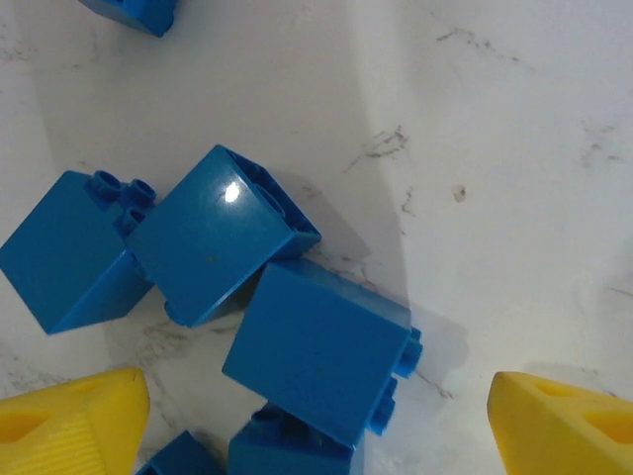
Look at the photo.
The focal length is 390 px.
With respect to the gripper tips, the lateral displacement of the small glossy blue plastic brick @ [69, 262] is 2.8 inches to the left.
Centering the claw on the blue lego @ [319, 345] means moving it 0.0 inches to the right and 0.4 inches up.
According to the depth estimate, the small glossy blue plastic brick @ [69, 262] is 4.4 inches from the camera.
